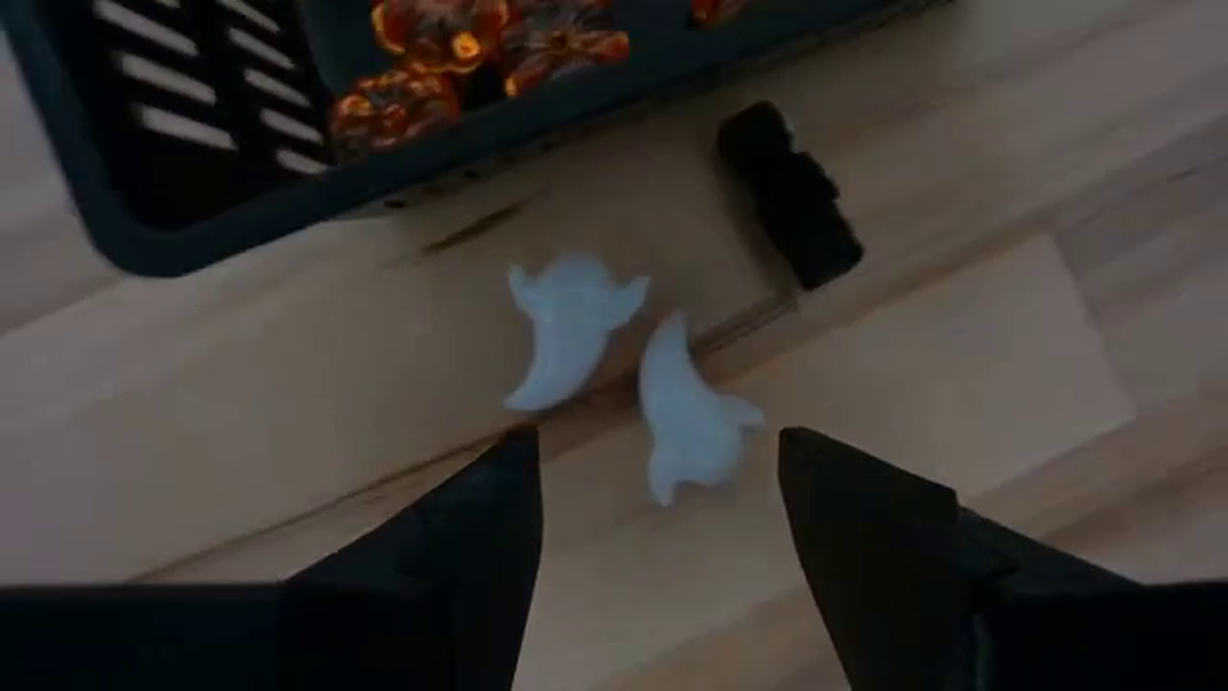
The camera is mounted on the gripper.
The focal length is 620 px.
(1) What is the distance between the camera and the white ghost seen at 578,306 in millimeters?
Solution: 112
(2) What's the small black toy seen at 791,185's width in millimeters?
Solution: 13
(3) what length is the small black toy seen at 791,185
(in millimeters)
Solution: 34
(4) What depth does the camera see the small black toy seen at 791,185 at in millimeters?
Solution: 109
